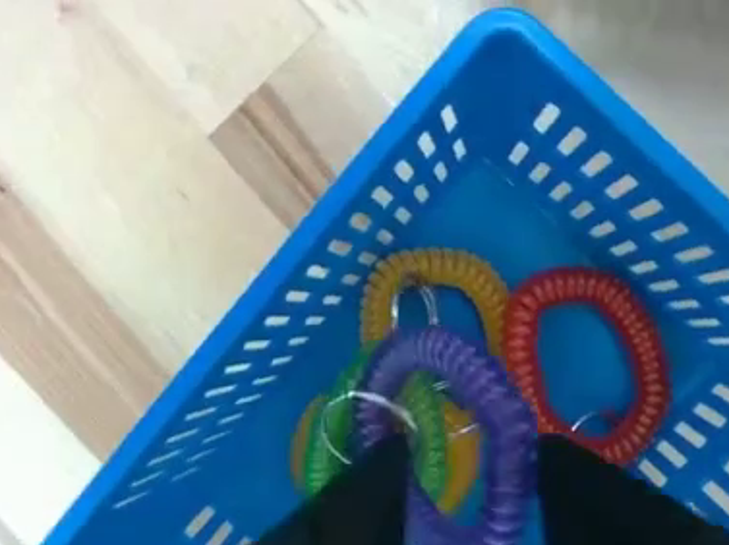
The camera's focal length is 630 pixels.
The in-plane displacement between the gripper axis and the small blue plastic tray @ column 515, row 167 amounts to 0.015 m to the right and 0.043 m up.
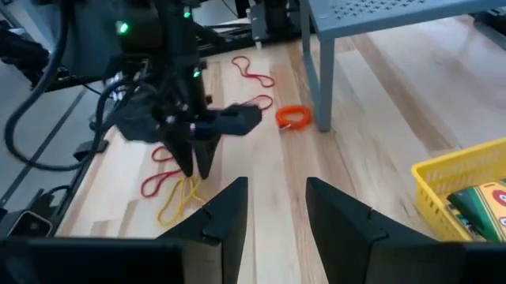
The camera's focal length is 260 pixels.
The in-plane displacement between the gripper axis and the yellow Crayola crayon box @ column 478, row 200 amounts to 0.182 m to the right and 0.067 m down.
